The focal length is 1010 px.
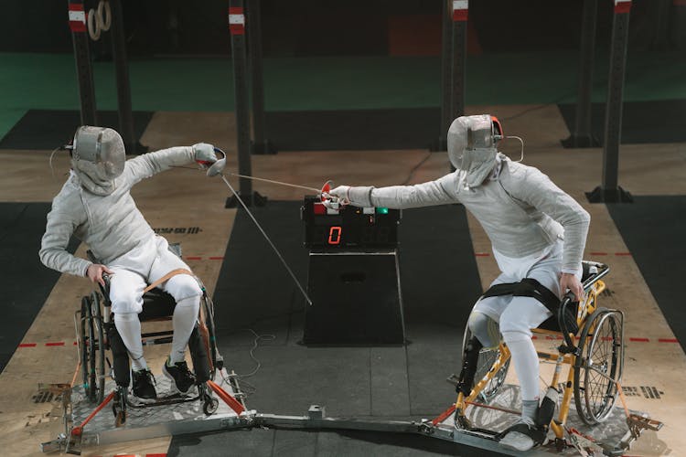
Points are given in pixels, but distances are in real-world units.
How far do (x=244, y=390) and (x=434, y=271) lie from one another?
2.28 metres

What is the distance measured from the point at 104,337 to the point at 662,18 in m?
11.6

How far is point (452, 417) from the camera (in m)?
5.95

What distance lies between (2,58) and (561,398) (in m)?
12.2

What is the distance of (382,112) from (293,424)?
23.5 ft

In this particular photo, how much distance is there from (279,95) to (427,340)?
7295 millimetres

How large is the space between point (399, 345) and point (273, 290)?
1.35 m

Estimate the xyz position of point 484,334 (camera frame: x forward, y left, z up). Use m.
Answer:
(5.67, -0.79, -0.60)

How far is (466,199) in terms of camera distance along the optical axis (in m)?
5.63

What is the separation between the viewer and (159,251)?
609 centimetres

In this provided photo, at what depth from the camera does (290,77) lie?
575 inches

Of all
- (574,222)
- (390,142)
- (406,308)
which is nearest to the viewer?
(574,222)

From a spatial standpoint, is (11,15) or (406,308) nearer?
(406,308)

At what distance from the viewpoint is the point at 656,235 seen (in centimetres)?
862

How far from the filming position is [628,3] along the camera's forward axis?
8.82 metres

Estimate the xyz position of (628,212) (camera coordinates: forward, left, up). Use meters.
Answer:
(9.12, -2.58, 0.14)

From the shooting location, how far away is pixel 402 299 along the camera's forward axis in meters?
7.65

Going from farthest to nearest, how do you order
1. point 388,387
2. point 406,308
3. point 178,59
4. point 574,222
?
1. point 178,59
2. point 406,308
3. point 388,387
4. point 574,222

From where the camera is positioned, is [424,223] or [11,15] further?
[11,15]

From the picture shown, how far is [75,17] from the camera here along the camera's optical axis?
927 centimetres

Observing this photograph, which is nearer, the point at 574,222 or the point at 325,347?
the point at 574,222

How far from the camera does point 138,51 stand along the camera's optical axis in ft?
53.1

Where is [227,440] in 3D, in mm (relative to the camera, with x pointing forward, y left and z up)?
(5859, 669, -1225)
